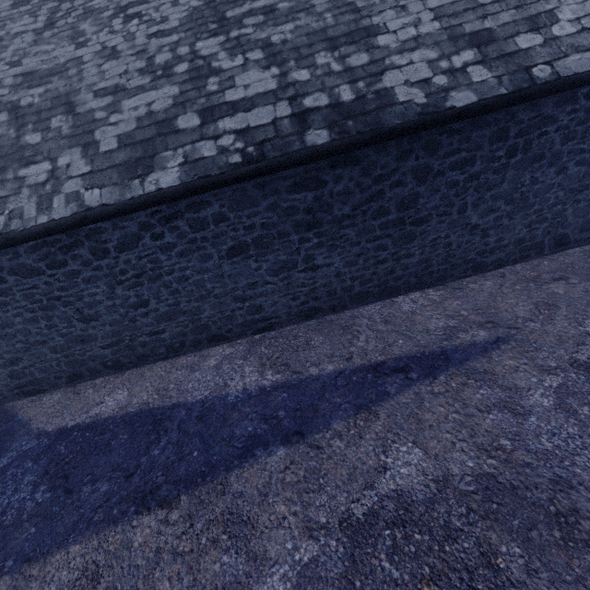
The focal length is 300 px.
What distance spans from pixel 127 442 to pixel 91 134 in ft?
15.2

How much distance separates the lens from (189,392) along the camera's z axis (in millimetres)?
4801

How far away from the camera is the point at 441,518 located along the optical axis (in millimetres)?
2674

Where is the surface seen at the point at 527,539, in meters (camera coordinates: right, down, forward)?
(1.91, 2.01, 2.42)

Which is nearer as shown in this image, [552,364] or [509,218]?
[552,364]

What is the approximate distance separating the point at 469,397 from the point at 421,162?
3376mm

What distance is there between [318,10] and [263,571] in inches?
291

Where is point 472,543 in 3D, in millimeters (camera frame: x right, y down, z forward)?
(1496, 2094, 2486)

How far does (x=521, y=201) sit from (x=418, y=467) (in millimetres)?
4635

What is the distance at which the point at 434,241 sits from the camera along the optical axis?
5.16 metres

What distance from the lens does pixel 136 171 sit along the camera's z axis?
4.20 metres

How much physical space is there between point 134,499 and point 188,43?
22.0 ft

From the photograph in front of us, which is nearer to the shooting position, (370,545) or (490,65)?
(370,545)

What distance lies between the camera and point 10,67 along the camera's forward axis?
5.18 m

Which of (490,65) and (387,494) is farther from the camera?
(490,65)

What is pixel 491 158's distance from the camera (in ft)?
15.0

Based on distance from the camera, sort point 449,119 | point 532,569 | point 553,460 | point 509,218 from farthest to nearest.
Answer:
point 509,218 → point 449,119 → point 553,460 → point 532,569

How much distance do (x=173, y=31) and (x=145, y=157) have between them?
2.59 m

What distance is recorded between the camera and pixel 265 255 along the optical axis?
490 centimetres

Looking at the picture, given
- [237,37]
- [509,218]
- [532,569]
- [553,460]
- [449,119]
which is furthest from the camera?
[509,218]

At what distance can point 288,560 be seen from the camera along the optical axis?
2.69 meters

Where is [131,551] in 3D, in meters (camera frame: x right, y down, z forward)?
(-1.69, 2.65, 3.05)

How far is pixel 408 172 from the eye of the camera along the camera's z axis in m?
4.52
